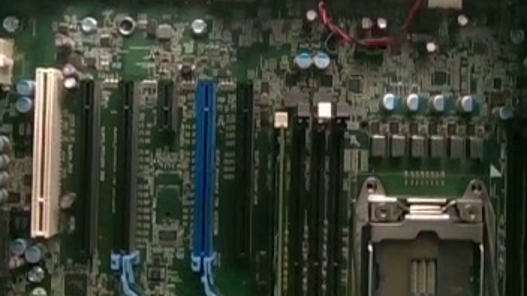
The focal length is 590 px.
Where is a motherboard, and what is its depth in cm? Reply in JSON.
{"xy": [225, 177], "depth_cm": 31.6}
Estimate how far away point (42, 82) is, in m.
0.303
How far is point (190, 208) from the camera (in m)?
0.315
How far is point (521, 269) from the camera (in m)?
0.314
